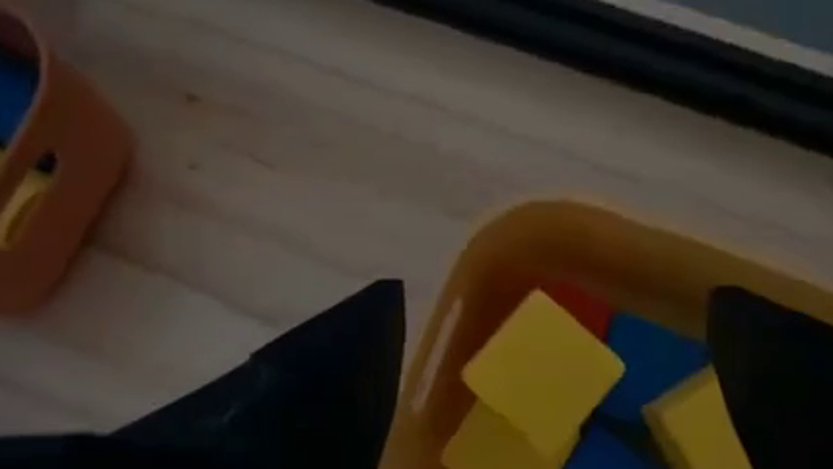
To put the yellow block at (543,372) dead centre, is aiming the camera a bit more to the right the correct fix?
=> Yes
With 12 o'clock as straight ahead, which is closer to the direction of the yellow bin at (656,271) for a viewer at the camera looking where it looks: 3 o'clock or 9 o'clock?
=> 3 o'clock
Which way should the red block at (596,310) slide to get closer to the centre of the photo, right or left?
=> Left
